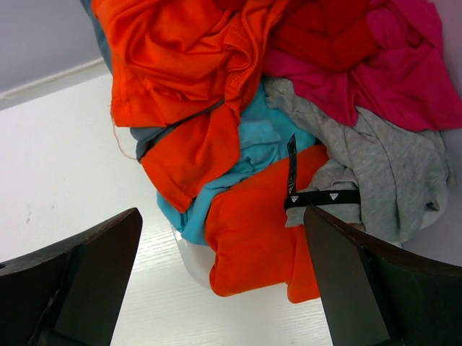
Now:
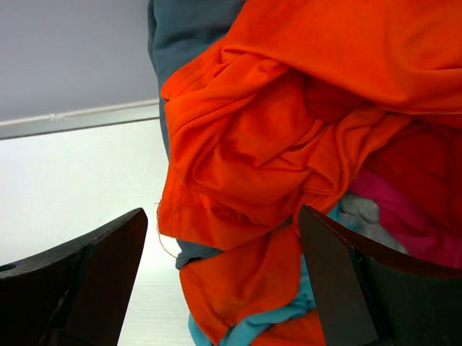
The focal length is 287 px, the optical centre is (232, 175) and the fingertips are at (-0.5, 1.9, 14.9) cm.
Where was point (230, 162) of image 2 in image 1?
[160, 46]
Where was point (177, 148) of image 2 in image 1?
[114, 35]
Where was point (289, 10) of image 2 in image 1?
out of view
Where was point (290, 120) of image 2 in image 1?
[202, 11]
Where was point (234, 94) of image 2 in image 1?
out of view
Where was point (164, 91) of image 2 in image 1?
[94, 6]
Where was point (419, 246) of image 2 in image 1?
[322, 96]
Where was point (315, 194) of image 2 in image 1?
[237, 71]
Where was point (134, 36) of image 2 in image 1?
out of view
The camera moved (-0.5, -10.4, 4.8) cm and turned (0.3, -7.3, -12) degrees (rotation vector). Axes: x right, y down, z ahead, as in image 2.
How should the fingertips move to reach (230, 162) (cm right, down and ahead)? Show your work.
In image 1: (160, 46)
Lens distortion: small
Corrected for the turn = (160, 46) rotated by (-0.3, 7.3, 12) degrees = (225, 42)
Parallax in y = 42 - 162 = -120 px
Pixels from centre = 42 - 175 = -133 px
Depth = (focal length * move down - pixels from centre * move ahead) / parallax = (287 * (-10.4) - (-133) * 4.8) / (-120) = (-2984.8 - (-638.4)) / (-120) = -2346.4 / (-120) = 19.6 cm
Right of the camera = (x - centre x) * depth / focal length = (230 - 232) * 19.6 / 287 = -0.1 cm
Down from the camera = (y - centre y) * depth / focal length = (162 - 175) * 19.6 / 287 = -0.9 cm
From the fingertips = (right, down, depth) - fingertips = (-0.1, -0.9, 19.6) - (-0.5, 1.9, 14.9) = (0.4, -2.8, 4.7) cm
Would closing now pinch that exact spot? no
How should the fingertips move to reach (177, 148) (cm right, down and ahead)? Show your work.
In image 1: (114, 35)
Lens distortion: small
Corrected for the turn = (114, 35) rotated by (-0.3, 7.3, 12) degrees = (185, 25)
Parallax in y = 25 - 148 = -123 px
Pixels from centre = 25 - 175 = -150 px
Depth = (focal length * move down - pixels from centre * move ahead) / parallax = (287 * (-10.4) - (-150) * 4.8) / (-123) = (-2984.8 - (-720)) / (-123) = -2264.8 / (-123) = 18.4 cm
Right of the camera = (x - centre x) * depth / focal length = (177 - 232) * 18.4 / 287 = -3.5 cm
Down from the camera = (y - centre y) * depth / focal length = (148 - 175) * 18.4 / 287 = -1.7 cm
From the fingertips = (right, down, depth) - fingertips = (-3.5, -1.7, 18.4) - (-0.5, 1.9, 14.9) = (-3.0, -3.6, 3.5) cm
Would closing now pinch that exact spot? no
